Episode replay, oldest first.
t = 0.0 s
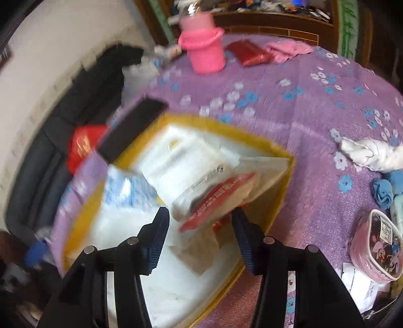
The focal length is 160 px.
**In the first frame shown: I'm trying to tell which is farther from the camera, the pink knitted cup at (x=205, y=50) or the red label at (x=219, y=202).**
The pink knitted cup is the farther one.

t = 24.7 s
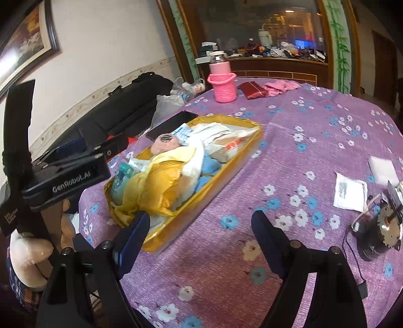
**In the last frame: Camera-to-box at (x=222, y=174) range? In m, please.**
Roughly 0.214 meters.

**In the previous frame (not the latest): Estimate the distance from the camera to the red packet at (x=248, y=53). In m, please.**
It's about 0.283 meters away.

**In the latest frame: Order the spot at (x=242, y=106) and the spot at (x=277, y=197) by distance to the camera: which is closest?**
The spot at (x=277, y=197) is in front.

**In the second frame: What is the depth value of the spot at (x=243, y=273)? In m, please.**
Approximately 0.146 meters.

